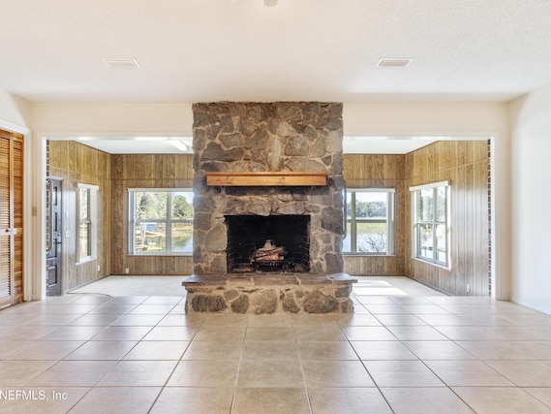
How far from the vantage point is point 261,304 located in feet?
12.8

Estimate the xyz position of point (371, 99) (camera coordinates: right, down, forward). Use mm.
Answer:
(1165, -1306, 4354)

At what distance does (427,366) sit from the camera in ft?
8.41

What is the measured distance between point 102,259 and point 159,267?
116 cm

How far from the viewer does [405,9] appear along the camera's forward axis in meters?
2.46

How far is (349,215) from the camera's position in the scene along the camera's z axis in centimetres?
799

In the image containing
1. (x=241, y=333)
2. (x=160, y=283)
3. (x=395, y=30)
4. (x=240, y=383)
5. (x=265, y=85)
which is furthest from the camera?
(x=160, y=283)

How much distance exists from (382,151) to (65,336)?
6.49 meters

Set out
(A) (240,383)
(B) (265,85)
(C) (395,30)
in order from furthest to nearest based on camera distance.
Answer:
(B) (265,85) > (C) (395,30) > (A) (240,383)

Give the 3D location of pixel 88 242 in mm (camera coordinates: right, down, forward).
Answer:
(-3729, 716, 7062)

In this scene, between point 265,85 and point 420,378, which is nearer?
point 420,378

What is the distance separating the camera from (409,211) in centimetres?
770

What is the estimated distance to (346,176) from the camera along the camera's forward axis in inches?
308

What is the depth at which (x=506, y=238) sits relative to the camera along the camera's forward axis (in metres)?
4.49

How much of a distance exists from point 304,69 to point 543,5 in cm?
183

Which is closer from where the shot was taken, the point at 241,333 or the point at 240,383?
the point at 240,383

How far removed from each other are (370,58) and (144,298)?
12.7 feet

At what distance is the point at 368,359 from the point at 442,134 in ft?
10.2

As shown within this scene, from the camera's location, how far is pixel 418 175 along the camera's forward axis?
7.29 metres

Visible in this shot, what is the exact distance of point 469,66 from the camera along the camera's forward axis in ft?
11.1

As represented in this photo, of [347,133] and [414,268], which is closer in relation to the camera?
[347,133]

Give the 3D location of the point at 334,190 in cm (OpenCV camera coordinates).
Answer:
(74, -20, 446)

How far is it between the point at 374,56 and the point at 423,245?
500cm
